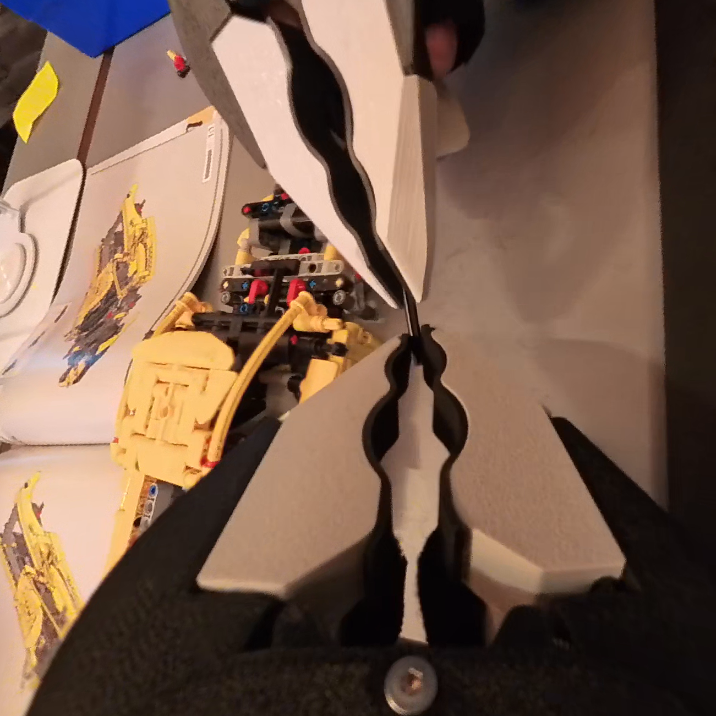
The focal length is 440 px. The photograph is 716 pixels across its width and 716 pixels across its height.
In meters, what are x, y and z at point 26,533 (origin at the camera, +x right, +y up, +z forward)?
(-0.212, -0.117, 0.323)

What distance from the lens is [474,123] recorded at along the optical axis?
226 mm

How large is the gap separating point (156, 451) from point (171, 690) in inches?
6.16

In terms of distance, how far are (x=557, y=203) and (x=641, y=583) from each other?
174 mm

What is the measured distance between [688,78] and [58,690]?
23.7 centimetres

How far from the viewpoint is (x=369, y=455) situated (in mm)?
86

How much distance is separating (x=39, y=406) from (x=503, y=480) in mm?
347

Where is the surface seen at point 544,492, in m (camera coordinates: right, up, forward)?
(0.033, -0.024, 0.073)

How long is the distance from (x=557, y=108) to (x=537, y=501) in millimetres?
201

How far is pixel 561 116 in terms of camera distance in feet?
0.65

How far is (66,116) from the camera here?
52.6cm

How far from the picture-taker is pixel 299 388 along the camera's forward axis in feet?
0.66

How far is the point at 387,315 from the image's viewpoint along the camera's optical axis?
0.23 metres

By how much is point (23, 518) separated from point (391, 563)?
0.27 metres

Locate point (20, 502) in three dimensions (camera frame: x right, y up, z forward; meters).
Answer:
(-0.220, -0.098, 0.330)

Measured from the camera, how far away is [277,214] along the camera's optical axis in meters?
0.25

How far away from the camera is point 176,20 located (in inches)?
6.37

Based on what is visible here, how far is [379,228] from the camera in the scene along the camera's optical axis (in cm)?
14.0
